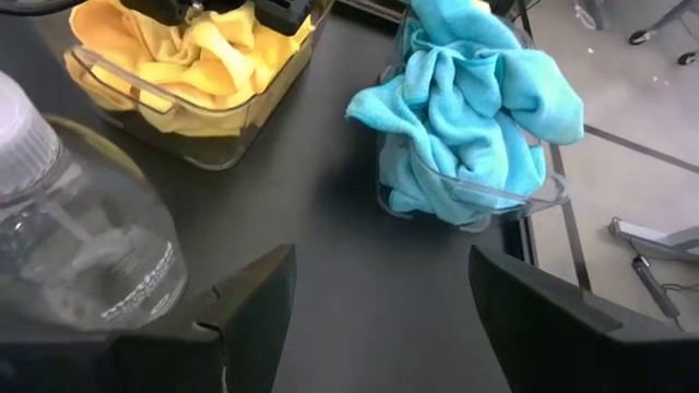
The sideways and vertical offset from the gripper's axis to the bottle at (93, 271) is 0.121 meters to the left and 0.026 meters down.
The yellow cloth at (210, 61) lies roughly 0.220 meters from the fingertips.
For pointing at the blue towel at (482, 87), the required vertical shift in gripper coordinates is up.
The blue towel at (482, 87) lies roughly 0.265 meters from the fingertips.
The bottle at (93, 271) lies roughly 0.129 meters from the fingertips.
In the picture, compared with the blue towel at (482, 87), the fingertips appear lower.
